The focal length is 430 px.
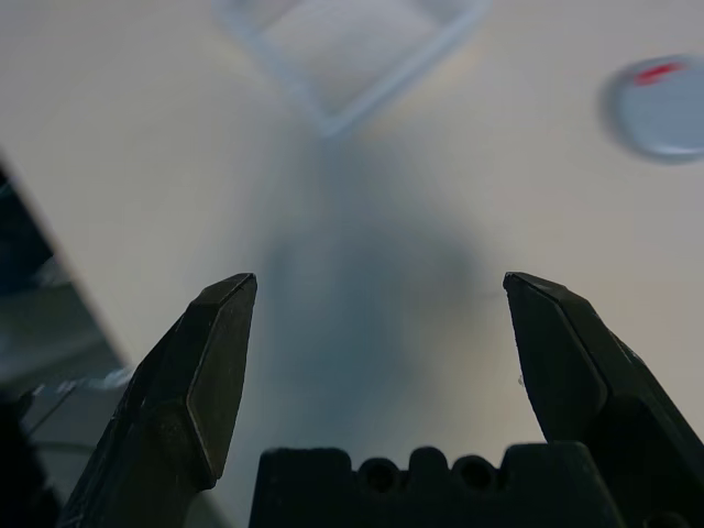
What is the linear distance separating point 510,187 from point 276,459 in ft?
0.530

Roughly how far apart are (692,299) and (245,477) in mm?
183

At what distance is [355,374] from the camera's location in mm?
173

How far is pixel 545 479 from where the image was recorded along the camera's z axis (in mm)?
59

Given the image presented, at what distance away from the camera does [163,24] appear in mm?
258

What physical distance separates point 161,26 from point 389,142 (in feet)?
0.542

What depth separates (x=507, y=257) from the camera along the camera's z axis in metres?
0.178

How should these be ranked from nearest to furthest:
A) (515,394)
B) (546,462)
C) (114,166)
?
(546,462) → (515,394) → (114,166)

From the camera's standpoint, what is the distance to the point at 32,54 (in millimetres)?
269

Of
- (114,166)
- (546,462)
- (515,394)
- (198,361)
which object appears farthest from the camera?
(114,166)

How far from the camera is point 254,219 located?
20.4cm

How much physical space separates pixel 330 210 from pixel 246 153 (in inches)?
2.20

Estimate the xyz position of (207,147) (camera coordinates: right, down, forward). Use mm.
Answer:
(-72, -60, 223)

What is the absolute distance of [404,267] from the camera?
184 mm

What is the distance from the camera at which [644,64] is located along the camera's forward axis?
19.4 centimetres

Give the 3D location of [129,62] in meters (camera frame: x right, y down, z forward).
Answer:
(-0.128, -0.119, 0.253)

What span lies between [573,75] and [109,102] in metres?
0.245

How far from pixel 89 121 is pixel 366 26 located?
164mm

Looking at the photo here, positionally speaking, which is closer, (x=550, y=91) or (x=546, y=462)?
(x=546, y=462)

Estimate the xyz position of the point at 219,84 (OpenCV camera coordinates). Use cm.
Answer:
(-6.9, -9.8, 23.5)

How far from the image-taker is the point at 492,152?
194mm

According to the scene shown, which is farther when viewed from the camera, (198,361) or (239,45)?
(239,45)

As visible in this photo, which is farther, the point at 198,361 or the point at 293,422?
the point at 293,422
